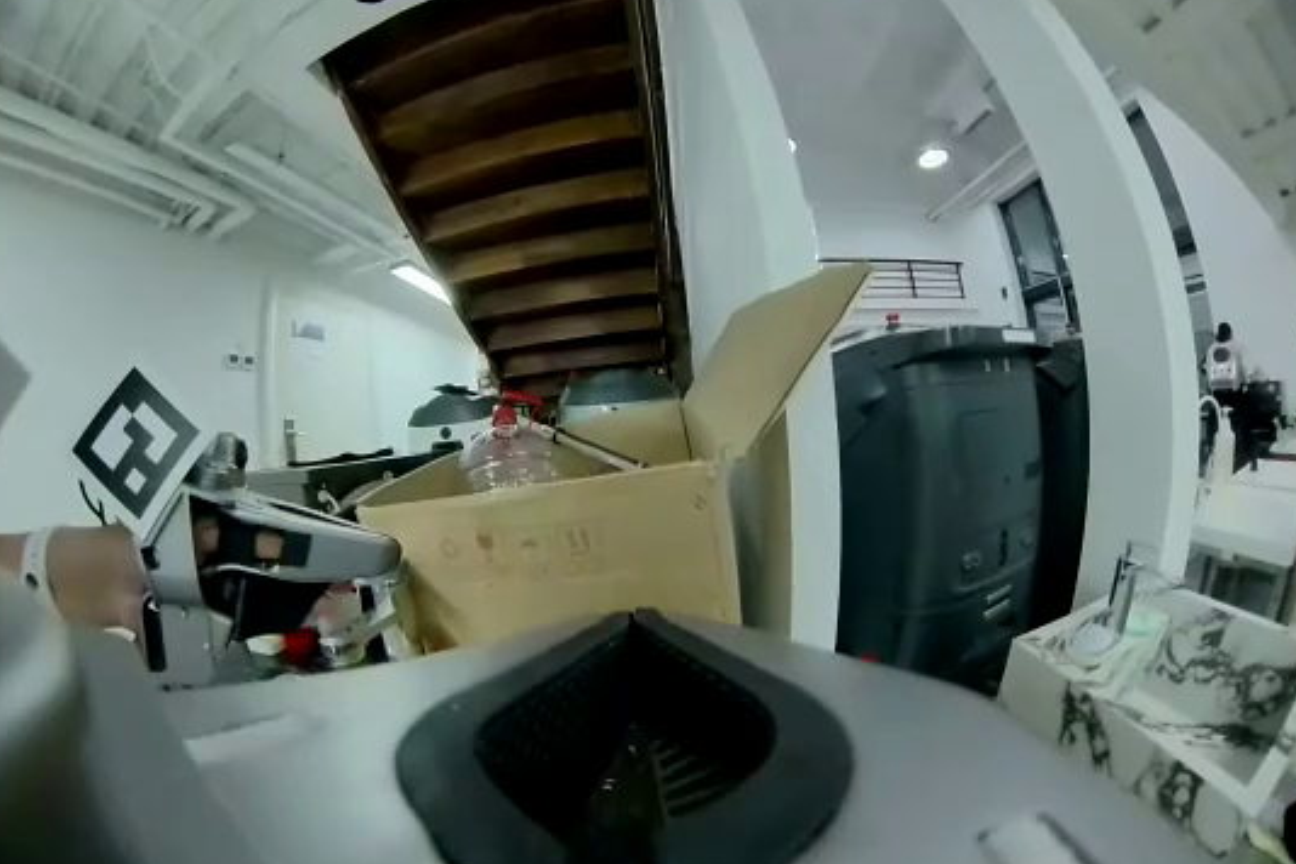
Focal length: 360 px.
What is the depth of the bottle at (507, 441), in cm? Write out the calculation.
Real span ≈ 17.5 cm
Edges: (463, 449), (540, 436)
Apparent span = sqrt((540 - 463)^2 + (449 - 436)^2) = 78 px
Distance from the camera = focal length * real span / apparent span = 360 * 17.5 / 78 = 80.8 cm
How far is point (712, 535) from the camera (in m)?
0.387
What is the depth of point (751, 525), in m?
0.935
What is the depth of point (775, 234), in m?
0.597
